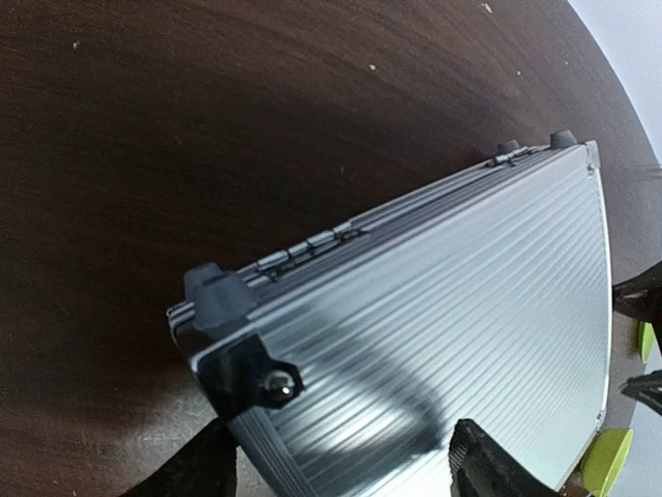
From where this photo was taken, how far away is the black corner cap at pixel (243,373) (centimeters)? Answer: ~6.1 cm
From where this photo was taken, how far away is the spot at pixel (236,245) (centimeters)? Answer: ~12.4 cm
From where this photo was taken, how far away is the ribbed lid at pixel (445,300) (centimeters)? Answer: ~8.8 cm
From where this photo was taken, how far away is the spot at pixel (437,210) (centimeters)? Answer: ~9.1 cm
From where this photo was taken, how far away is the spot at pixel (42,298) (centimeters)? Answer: ~8.9 cm
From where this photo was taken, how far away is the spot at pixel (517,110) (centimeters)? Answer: ~21.1 cm
